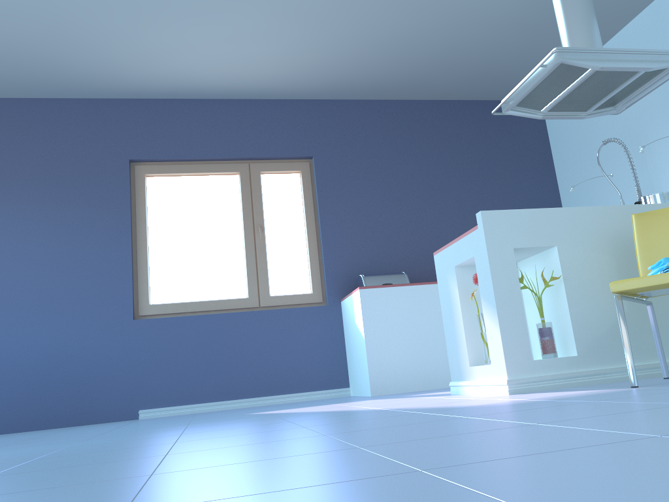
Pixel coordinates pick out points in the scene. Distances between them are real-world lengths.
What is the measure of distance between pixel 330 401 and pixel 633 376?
219 cm

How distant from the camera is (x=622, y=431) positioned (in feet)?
3.20

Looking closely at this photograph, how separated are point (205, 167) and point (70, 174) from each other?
39.8 inches

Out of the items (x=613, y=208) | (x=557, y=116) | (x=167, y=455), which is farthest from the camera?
(x=557, y=116)

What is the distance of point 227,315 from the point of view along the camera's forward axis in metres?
4.42

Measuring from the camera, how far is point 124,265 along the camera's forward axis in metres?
4.35

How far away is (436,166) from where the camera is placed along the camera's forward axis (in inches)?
200

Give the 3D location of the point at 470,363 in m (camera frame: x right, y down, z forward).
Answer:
(0.65, 0.54, 2.78)

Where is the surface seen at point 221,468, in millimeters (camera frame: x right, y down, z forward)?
(-203, 390, 1040)

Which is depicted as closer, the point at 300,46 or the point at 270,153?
the point at 300,46

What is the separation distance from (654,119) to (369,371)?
271 centimetres

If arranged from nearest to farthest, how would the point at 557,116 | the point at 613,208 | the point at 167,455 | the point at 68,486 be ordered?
the point at 68,486 → the point at 167,455 → the point at 613,208 → the point at 557,116

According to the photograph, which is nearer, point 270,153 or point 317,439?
point 317,439

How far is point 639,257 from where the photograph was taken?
2.41m

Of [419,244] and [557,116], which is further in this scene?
[419,244]

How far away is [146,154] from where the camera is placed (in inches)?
181

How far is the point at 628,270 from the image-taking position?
267cm

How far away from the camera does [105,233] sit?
14.4 ft

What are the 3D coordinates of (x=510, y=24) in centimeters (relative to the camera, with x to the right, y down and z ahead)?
(127, -164, 419)

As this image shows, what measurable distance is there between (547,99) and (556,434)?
2721 millimetres

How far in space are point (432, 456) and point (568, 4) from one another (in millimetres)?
3165

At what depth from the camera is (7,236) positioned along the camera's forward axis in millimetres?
4238

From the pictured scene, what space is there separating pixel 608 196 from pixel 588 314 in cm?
244
